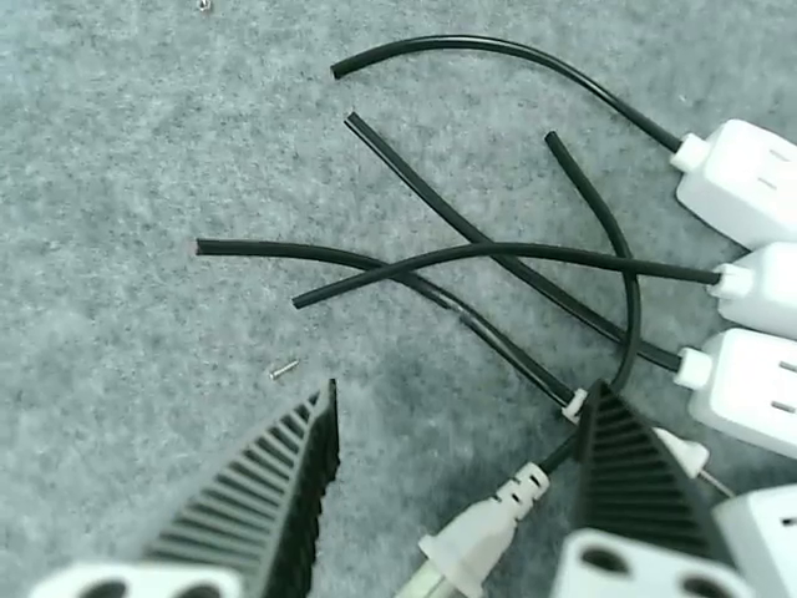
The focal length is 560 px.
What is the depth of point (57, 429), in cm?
14.0
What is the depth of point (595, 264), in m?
0.153
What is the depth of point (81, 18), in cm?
15.9
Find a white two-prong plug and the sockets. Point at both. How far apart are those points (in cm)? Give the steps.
White two-prong plug: at (480, 541), depth ≈ 12.3 cm
Sockets: at (747, 182), depth ≈ 15.3 cm
Gap across the image ≈ 11.4 cm
Depth gap = 15.3 − 12.3 = 3.0 cm
Total distance = √(gap across the image² + depth gap²) = √(11.4² + 3.0²) = 11.8 cm
